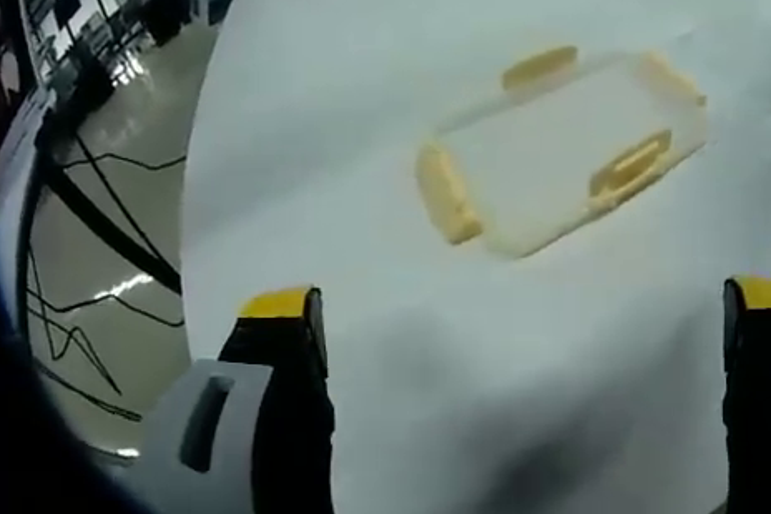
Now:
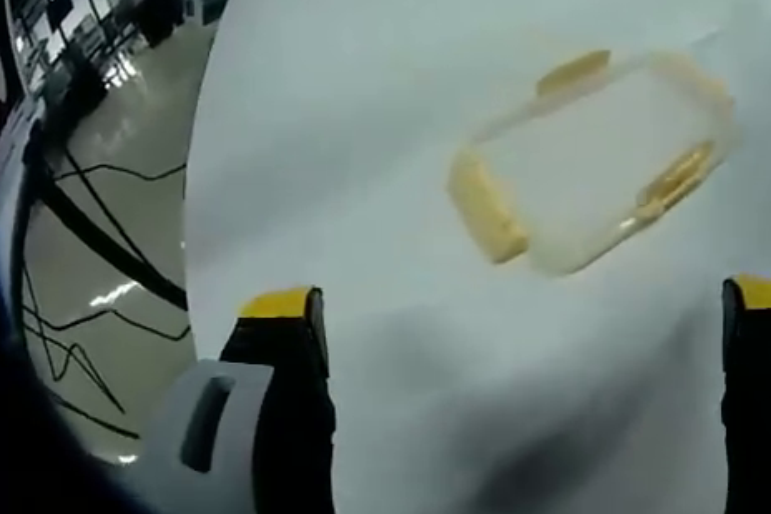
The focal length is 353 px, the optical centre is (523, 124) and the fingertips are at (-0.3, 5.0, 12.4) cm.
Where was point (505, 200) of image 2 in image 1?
[463, 187]
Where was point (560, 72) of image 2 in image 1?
[523, 66]
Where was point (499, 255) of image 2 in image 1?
[454, 236]
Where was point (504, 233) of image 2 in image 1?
[457, 216]
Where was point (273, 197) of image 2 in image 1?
[260, 183]
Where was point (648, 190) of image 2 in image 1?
[597, 179]
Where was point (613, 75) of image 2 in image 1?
[582, 72]
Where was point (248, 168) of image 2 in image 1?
[240, 158]
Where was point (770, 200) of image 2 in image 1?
[739, 196]
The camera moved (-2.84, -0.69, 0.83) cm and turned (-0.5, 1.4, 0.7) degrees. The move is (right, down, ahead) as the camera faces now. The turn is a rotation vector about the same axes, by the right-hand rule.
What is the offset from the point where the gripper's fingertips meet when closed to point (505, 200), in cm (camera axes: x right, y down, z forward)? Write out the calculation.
Match in image 1: (463, 187)
Lens distortion: small
Corrected for the turn = (463, 187) rotated by (0.5, -1.4, -0.7) degrees = (455, 185)
Shift in x = 455 - 505 = -50 px
Pixels from centre = 455 - 523 = -68 px
Depth = (focal length × move right - pixels from centre × move ahead) / shift = (353 × (-2.84) - (-68) × 0.83) / (-50) = (-1002.52 - (-56.44)) / (-50) = -946.08 / (-50) = 18.9 cm
Right of the camera = (x - centre x) × depth / focal length = (505 - 523) × 18.9 / 353 = -1.0 cm
Down from the camera = (y - centre y) × depth / focal length = (200 - 124) × 18.9 / 353 = 4.1 cm
Offset = (right, down, depth) - fingertips = (-1.0, 4.1, 18.9) - (-0.3, 5.0, 12.4) = (-0.7, -0.9, 6.5) cm
Would closing now pinch that exact spot? no
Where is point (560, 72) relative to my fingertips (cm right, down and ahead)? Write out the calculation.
Match in image 1: (523, 66)
Lens distortion: small
Corrected for the turn = (523, 66) rotated by (0.5, -1.4, -0.7) degrees = (514, 63)
Shift in x = 514 - 560 = -46 px
Pixels from centre = 514 - 523 = -9 px
Depth = (focal length × move right - pixels from centre × move ahead) / shift = (353 × (-2.84) - (-9) × 0.83) / (-46) = (-1002.52 - (-7.47)) / (-46) = -995.05 / (-46) = 21.6 cm
Right of the camera = (x - centre x) × depth / focal length = (560 - 523) × 21.6 / 353 = 2.3 cm
Down from the camera = (y - centre y) × depth / focal length = (72 - 124) × 21.6 / 353 = -3.2 cm
Offset = (right, down, depth) - fingertips = (2.3, -3.2, 21.6) - (-0.3, 5.0, 12.4) = (2.6, -8.2, 9.2) cm
Would closing now pinch that exact spot? no
